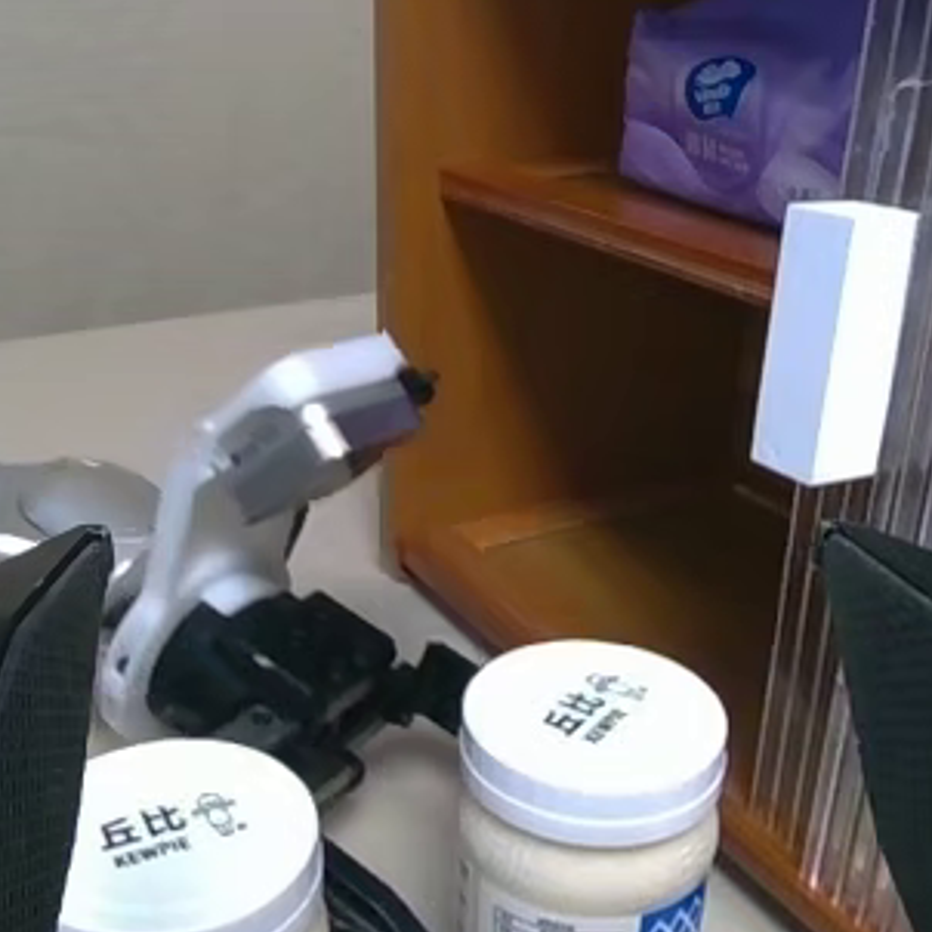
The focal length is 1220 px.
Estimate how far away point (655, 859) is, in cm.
22.1
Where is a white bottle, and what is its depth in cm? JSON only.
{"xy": [590, 736], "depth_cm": 22.7}
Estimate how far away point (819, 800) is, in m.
0.27
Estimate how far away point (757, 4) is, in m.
0.31
